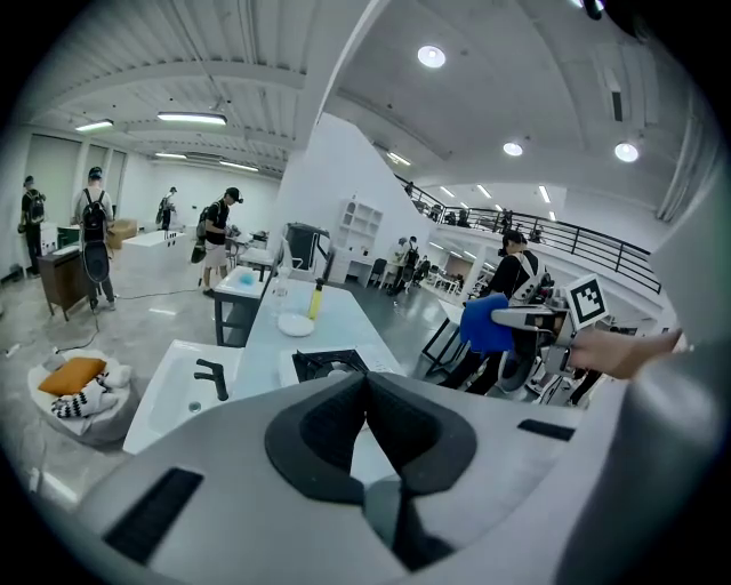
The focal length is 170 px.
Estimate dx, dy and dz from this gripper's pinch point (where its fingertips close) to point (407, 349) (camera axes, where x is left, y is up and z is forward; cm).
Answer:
(-61.0, -78.1, 217.6)

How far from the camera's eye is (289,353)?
17.72 inches

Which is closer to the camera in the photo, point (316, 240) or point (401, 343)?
point (401, 343)

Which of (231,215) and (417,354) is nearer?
(417,354)

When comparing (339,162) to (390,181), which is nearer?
(339,162)

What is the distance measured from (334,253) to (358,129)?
3.025 metres

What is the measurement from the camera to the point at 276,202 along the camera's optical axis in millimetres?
2551

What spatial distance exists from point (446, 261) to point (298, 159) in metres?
5.634

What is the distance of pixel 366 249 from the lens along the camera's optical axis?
4.167m

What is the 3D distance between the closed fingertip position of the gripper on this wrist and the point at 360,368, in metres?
0.422

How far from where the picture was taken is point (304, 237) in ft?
8.390

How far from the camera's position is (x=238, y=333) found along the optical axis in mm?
1521

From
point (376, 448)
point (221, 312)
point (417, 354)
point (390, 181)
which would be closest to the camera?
point (376, 448)

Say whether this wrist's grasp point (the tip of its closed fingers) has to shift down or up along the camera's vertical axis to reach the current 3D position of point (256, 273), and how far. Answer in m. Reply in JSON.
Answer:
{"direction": "up", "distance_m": 0.231}

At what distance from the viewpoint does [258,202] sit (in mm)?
4587

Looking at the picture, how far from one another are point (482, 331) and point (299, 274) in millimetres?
2156

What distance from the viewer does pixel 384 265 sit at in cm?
430.4

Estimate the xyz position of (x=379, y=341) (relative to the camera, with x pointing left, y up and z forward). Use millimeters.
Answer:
(-84, -257, 828)

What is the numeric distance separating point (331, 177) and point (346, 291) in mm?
3261

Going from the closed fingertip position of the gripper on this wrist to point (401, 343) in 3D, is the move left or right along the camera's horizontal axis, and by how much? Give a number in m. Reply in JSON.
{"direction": "right", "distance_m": 0.550}

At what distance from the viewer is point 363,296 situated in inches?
145.29

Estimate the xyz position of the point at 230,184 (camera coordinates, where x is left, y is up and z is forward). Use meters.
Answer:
(4.070, 3.223, 4.030)

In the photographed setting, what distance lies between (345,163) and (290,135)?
1365mm

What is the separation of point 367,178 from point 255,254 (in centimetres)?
303.1

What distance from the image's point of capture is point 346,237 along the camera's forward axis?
12.902 feet

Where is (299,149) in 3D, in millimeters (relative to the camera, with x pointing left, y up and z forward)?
(1058, 2363, 2335)

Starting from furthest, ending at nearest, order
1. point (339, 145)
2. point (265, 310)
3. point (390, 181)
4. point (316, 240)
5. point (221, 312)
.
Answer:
point (390, 181)
point (339, 145)
point (316, 240)
point (221, 312)
point (265, 310)
